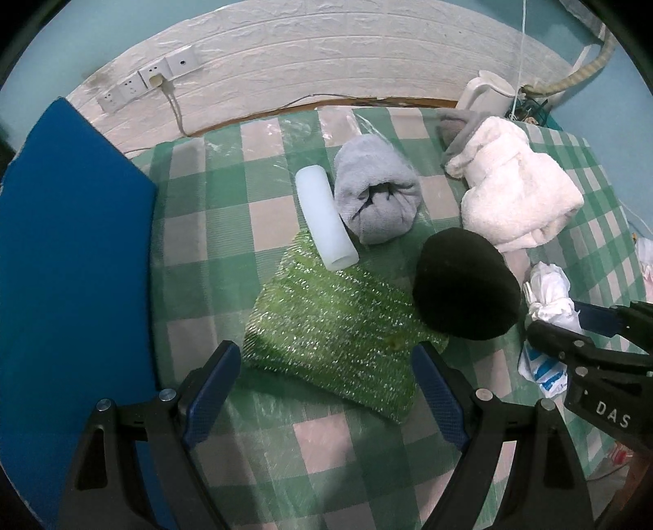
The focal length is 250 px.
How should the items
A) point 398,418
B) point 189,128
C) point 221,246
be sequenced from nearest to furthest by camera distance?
point 398,418 < point 221,246 < point 189,128

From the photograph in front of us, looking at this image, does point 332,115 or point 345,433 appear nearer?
point 345,433

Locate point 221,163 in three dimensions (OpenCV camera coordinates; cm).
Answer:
(-7.3, -8.0, 15.6)

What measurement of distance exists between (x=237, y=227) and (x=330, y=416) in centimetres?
12.5

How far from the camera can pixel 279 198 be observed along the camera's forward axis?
15.5 centimetres

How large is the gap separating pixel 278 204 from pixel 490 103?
695mm

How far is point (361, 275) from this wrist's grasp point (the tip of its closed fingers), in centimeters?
4.1

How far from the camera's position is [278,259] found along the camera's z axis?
14.6 cm

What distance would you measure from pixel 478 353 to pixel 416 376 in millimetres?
71

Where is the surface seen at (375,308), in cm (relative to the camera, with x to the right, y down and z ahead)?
(2.8, 1.8, 13.2)

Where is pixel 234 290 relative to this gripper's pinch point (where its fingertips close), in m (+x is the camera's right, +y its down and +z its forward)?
(-0.051, -0.026, 0.007)

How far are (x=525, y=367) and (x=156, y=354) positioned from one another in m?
0.246

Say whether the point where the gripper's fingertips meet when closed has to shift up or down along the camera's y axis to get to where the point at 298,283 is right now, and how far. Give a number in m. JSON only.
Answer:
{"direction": "up", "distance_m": 0.030}

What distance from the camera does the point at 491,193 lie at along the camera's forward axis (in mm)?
119

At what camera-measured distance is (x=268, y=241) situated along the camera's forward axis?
148 mm

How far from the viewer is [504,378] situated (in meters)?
0.132

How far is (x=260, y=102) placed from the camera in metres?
0.593

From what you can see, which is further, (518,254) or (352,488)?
(518,254)

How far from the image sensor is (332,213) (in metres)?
0.137

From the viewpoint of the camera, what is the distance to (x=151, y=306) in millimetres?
124

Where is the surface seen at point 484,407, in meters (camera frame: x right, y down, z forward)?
(0.051, 0.043, 0.060)

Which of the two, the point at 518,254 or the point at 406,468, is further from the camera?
the point at 518,254

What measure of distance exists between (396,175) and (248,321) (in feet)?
0.365

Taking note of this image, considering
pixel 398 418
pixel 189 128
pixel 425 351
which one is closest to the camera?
pixel 425 351

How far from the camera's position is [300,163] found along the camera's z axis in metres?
0.160

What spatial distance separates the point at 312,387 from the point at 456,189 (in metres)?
0.171

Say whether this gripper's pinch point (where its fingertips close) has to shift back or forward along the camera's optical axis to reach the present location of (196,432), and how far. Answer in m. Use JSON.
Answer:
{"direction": "back", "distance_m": 0.070}
